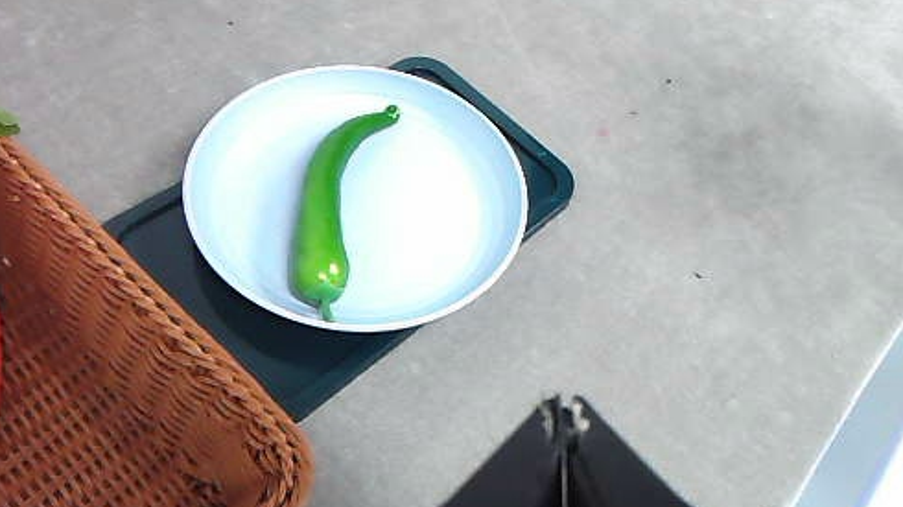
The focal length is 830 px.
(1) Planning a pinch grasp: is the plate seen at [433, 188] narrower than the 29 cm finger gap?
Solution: Yep.
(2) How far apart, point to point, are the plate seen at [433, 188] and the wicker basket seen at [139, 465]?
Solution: 24.1 cm.
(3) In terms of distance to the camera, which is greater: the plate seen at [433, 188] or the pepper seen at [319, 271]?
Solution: The plate.
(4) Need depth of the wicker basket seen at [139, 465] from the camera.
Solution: 41.0 cm.
